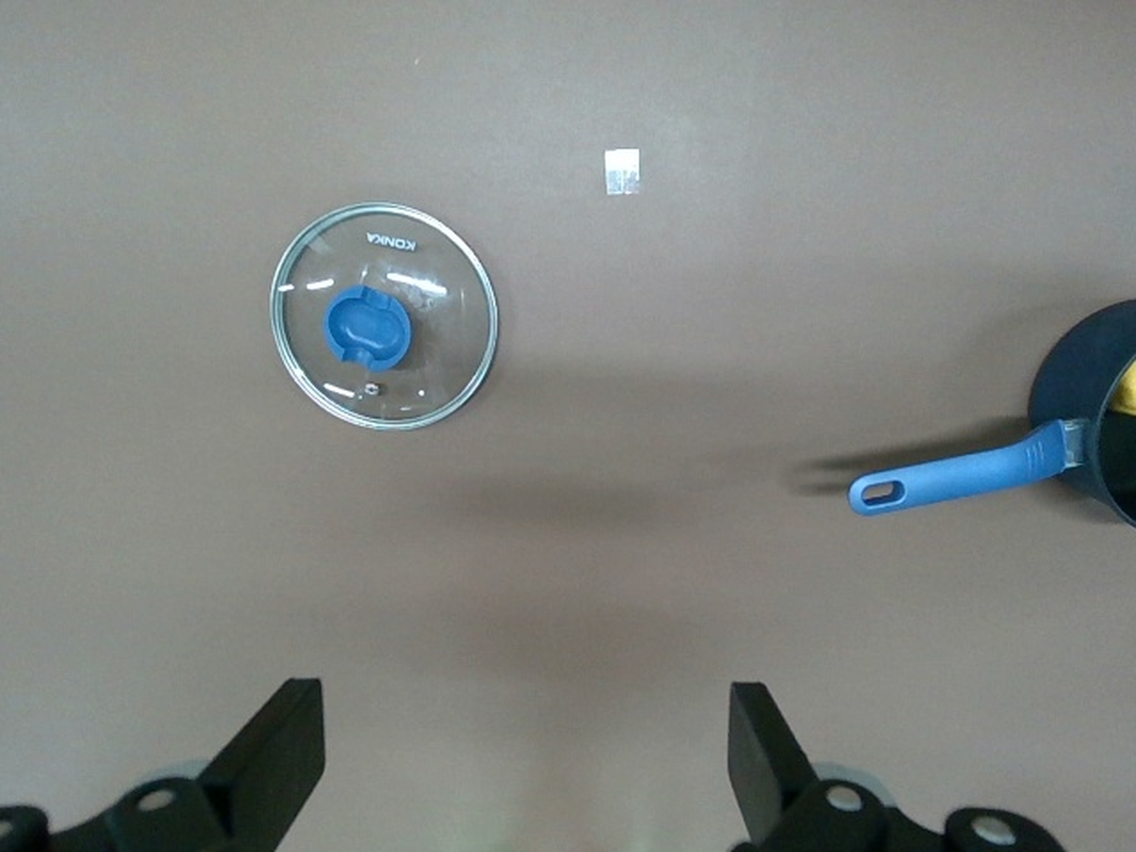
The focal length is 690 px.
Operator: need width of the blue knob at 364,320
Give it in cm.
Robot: Looks like 6.2 centimetres.
